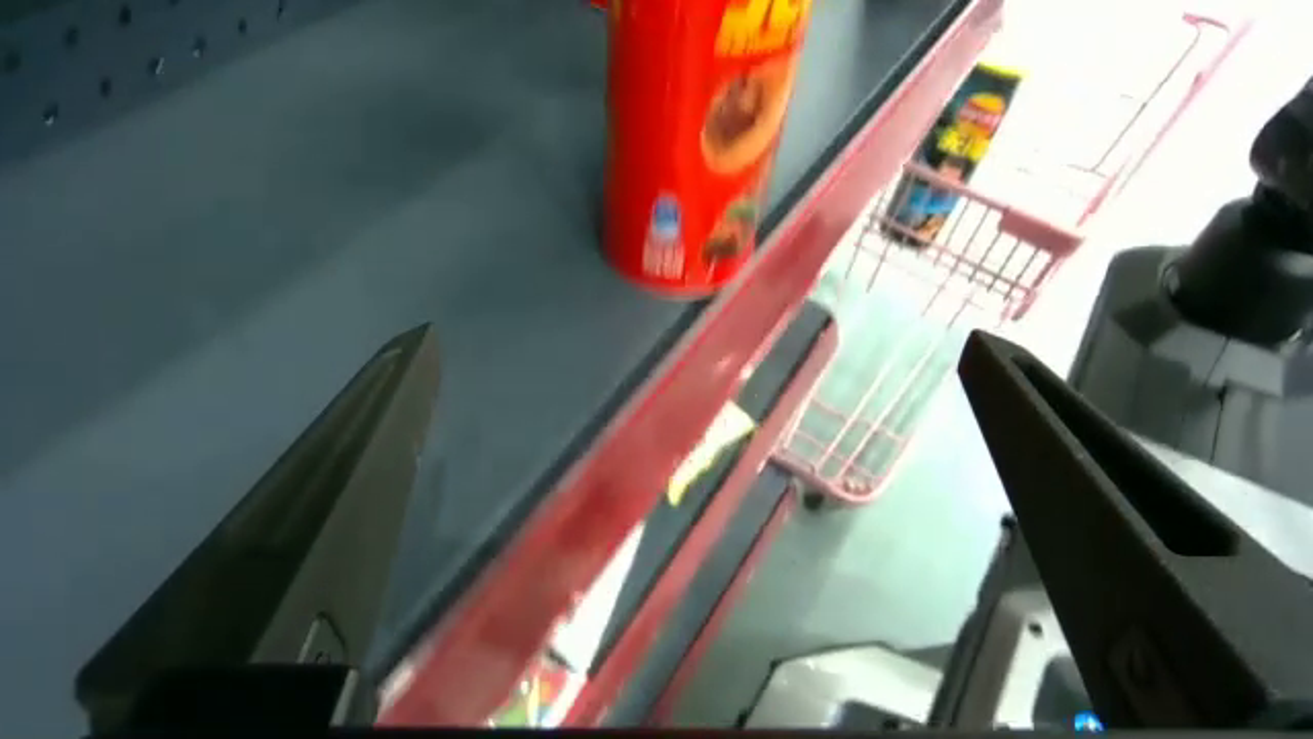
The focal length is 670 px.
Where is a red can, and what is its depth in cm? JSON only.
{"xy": [704, 52], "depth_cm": 21.5}
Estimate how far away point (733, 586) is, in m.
1.05
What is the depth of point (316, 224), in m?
0.29
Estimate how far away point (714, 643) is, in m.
1.07
